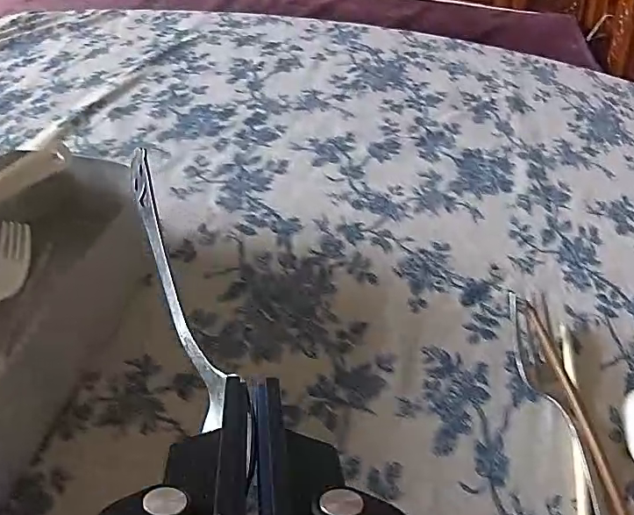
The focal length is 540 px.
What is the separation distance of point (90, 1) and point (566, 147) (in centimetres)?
111.3

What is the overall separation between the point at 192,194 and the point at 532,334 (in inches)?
9.22

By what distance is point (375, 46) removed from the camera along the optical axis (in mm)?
566

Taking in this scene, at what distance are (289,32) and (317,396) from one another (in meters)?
0.471

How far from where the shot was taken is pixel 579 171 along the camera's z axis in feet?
1.326

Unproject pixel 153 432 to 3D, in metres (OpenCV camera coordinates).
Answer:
(-0.073, 0.080, 0.230)

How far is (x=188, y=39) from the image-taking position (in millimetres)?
576

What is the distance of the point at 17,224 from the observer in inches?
11.58

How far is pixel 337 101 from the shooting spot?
463 millimetres

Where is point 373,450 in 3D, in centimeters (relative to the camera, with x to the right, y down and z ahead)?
(2.7, 8.6, 23.0)

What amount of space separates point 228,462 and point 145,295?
21.7 cm

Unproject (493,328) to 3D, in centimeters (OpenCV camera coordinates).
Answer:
(9.7, 3.8, 28.3)

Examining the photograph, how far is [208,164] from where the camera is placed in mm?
387

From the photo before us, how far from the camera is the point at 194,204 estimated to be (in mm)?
351

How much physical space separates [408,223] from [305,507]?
27.7 centimetres

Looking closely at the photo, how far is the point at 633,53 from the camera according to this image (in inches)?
29.44

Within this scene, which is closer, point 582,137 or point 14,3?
point 582,137

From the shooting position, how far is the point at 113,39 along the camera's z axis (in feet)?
1.925

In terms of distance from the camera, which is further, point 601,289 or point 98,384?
point 601,289

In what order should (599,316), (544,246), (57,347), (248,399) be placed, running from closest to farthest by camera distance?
(248,399), (57,347), (599,316), (544,246)

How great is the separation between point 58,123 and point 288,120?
20.6 centimetres

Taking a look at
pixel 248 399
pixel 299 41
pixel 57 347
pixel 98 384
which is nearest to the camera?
pixel 248 399
